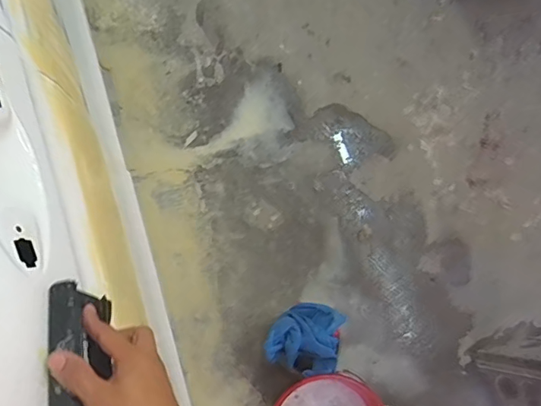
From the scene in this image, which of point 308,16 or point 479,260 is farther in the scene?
point 308,16

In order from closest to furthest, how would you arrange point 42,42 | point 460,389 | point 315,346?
point 42,42, point 315,346, point 460,389

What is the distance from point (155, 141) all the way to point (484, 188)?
1.006 metres

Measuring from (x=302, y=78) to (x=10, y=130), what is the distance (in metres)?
1.186

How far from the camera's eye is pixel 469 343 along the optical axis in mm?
1358

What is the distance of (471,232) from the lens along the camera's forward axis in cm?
144.0

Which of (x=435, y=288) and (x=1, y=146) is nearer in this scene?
(x=1, y=146)

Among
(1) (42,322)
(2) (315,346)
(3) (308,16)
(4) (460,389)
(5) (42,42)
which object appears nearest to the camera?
(1) (42,322)

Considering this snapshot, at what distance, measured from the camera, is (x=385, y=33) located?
157.4 centimetres

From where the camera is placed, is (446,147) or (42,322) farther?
(446,147)

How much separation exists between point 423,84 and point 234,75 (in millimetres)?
599

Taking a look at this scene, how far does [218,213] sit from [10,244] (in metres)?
0.984

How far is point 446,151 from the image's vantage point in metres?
1.504

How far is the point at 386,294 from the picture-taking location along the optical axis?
1.391m

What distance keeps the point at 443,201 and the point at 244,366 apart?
74.7cm

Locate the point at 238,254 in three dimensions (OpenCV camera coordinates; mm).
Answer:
(-92, 146, 1393)

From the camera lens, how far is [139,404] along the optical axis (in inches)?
16.11

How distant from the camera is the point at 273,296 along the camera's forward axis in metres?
1.376

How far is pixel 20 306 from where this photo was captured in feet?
1.402

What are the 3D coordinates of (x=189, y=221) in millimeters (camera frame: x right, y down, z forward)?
(-233, 54, 1413)

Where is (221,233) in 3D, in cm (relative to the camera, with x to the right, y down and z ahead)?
(-14.1, 8.9, 140.9)

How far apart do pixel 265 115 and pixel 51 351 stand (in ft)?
3.831

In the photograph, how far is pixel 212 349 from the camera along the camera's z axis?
51.68 inches
